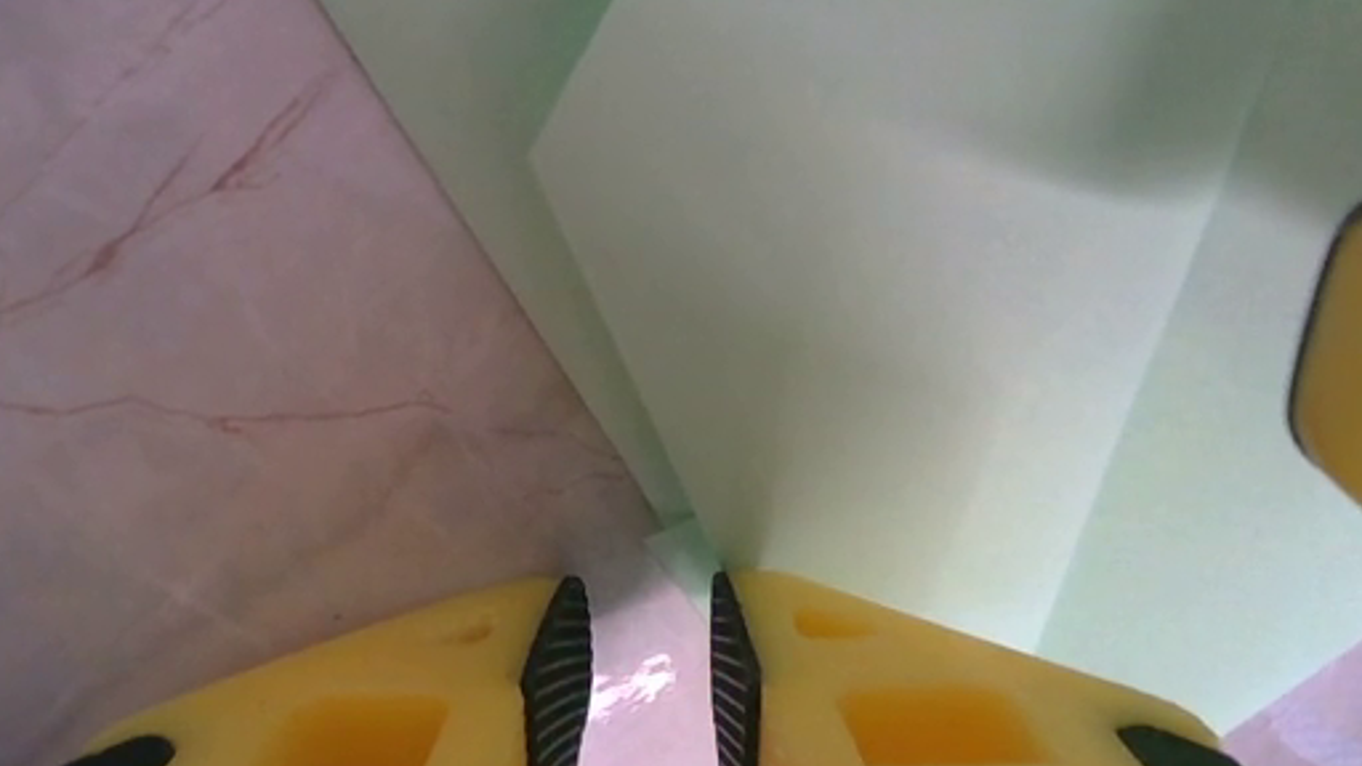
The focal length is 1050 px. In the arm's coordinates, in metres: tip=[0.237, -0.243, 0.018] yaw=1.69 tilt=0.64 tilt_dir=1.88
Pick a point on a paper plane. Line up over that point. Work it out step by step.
Paper plane: at (940, 123)
Spot straight below the gripper: (611, 600)
Offset right in the picture ≈ 0.029 m
Offset up in the picture ≈ 0.042 m
Picture right, in the arm's axes = (cos(yaw), sin(yaw)) = (cos(1.69), sin(1.69)) = (-0.119, 0.993)
Picture up, in the arm's axes = (-sin(yaw), cos(yaw)) = (-0.993, -0.119)
Move = offset right × picture right + offset up × picture up = 0.029 × (-0.119, 0.993) + 0.042 × (-0.993, -0.119) = (-0.045, 0.024) m
Goal = tip + move = (0.237, -0.243) + (-0.045, 0.024) = (0.192, -0.219) m
Length of the move = √((-0.045)² + 0.024²) = 0.051 m
Lined up before the move (within 0.02 m)? 0.051 ≥ 0.02, so no
